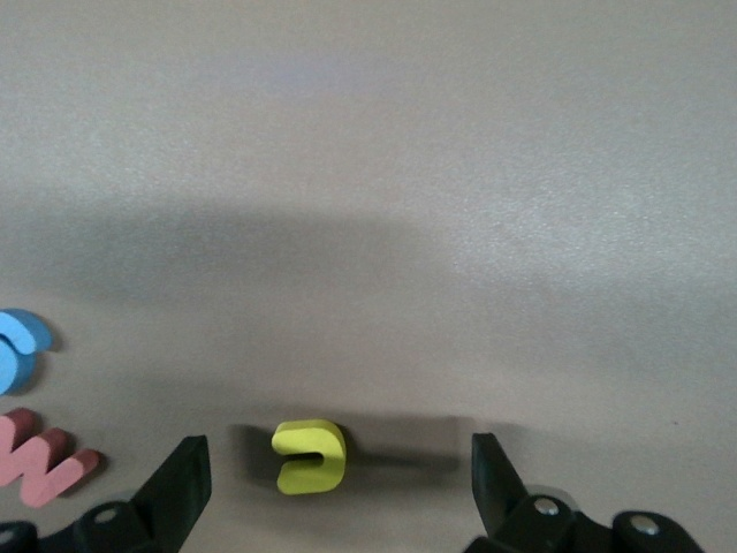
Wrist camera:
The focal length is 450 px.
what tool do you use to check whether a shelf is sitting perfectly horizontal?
a spirit level
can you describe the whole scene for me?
a plain greyish surface fills the view, with soft shadows and a bit of shine across it. a yellow letter-like piece sits near the bottom between two black gripper fingers, and a blue curved piece and a pink zigzag one are at the left edge.
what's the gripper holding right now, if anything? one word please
nothing
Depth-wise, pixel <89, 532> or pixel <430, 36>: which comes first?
Pixel <89, 532>.
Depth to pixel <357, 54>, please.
147 mm.
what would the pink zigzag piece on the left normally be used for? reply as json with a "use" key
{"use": "learning letters and spelling"}
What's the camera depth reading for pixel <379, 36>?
146 mm.
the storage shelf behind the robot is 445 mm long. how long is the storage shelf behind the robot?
445 mm
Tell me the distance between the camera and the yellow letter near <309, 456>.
158 mm.
